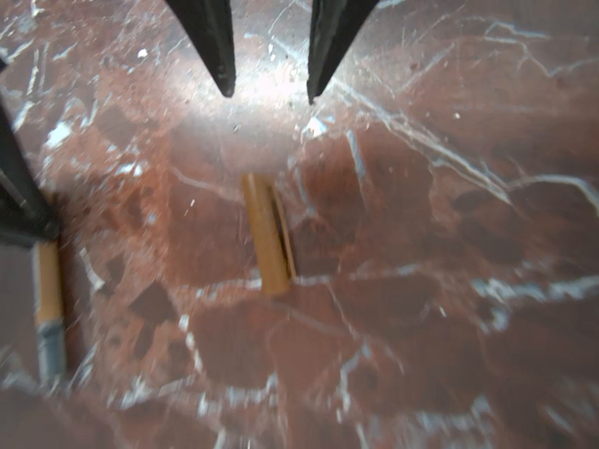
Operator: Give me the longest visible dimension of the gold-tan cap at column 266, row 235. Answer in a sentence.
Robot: It's 5.8 cm long.
